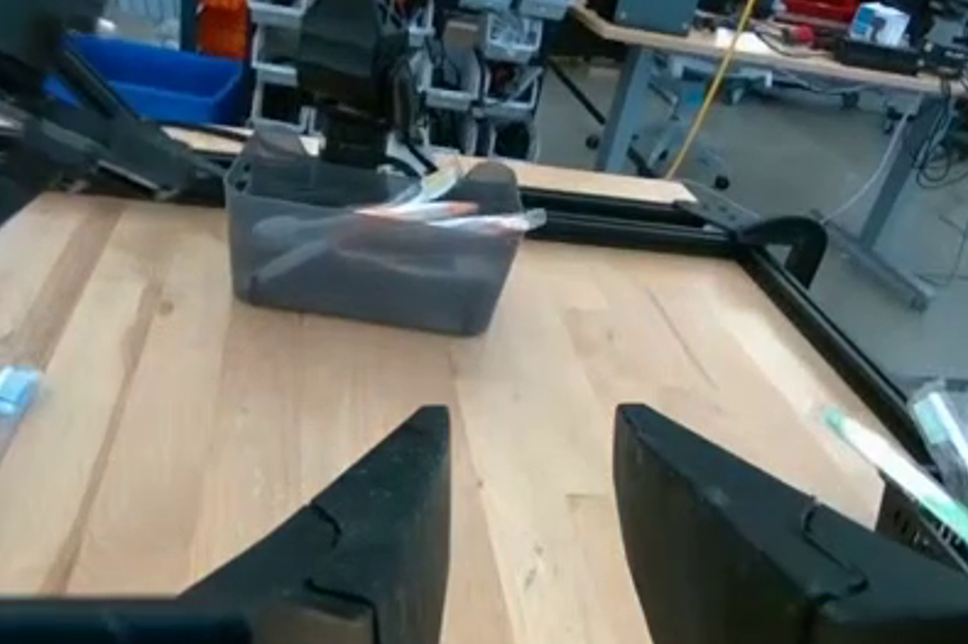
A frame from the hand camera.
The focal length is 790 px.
Input: Along the direction of approach, how far does the toothbrush at pixel (3, 397) lie ahead of the tips (inches)?
Output: about 10.5 inches
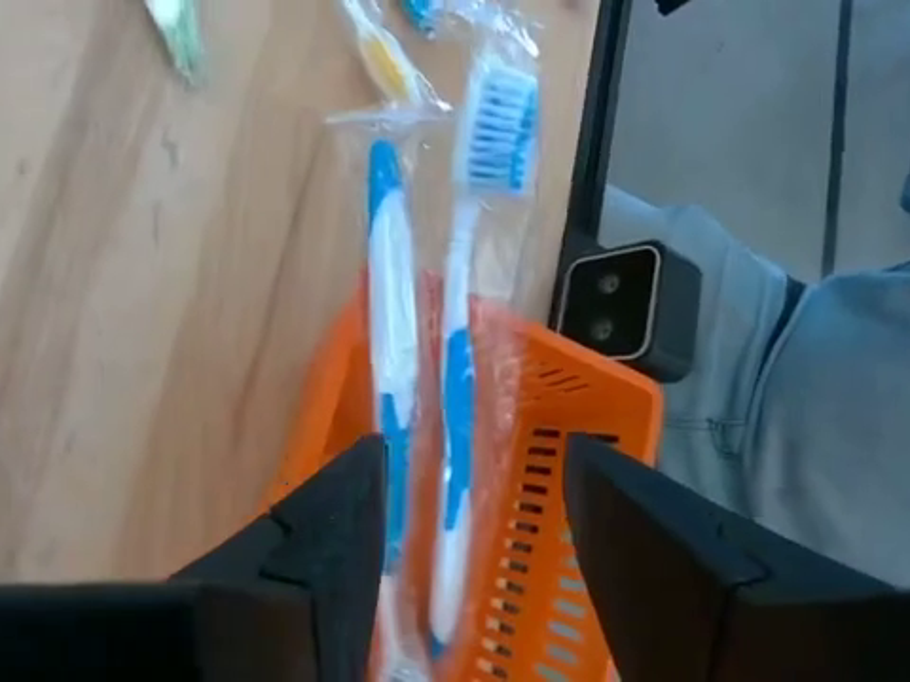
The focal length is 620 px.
Input: Along the direction of approach, how far does the green toothbrush at pixel (184, 57) lie ahead of the tips (inches)?
Output: about 4.4 inches
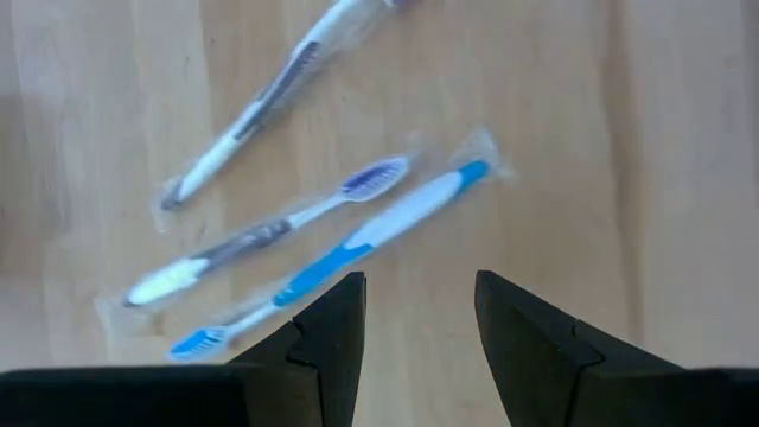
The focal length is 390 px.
Input: Along the direction of approach, how far does the blue-and-white toothbrush at pixel (420, 203) lie ahead of the tips (inches)?
Output: about 2.5 inches
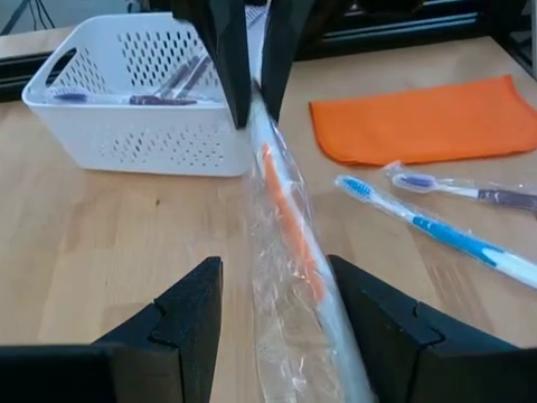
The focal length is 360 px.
Input: Along the direction of approach, how far does the toothbrush at pixel (507, 262) lie ahead of the tips (inches)?
Output: about 4.8 inches
